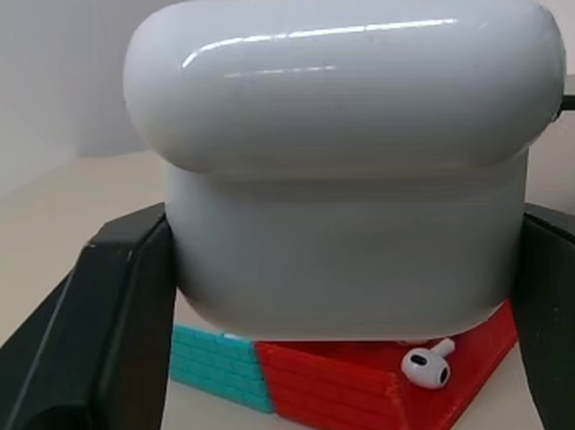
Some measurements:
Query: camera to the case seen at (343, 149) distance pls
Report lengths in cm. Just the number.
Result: 7.6
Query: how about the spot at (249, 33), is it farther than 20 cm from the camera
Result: No.
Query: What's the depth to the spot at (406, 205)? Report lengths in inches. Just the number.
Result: 3.3
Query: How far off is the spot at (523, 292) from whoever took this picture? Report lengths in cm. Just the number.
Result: 9.1
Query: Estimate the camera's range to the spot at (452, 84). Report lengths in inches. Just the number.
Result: 2.8
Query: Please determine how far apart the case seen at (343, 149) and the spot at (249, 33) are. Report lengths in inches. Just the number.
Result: 0.7
